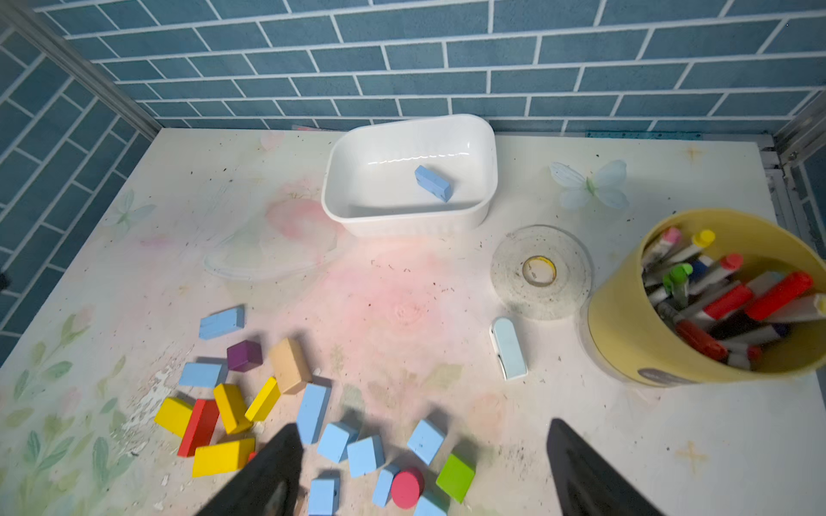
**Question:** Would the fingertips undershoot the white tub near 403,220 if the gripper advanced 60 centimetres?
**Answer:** No.

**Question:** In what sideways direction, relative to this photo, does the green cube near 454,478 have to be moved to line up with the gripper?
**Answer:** left

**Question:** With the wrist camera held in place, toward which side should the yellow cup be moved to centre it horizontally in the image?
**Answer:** left

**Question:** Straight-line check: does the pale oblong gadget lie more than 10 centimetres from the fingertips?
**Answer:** Yes.

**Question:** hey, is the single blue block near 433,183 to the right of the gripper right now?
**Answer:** Yes.

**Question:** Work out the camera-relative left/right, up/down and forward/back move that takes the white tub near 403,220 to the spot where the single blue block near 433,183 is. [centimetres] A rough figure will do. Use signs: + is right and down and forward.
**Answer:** +4, -6, +6

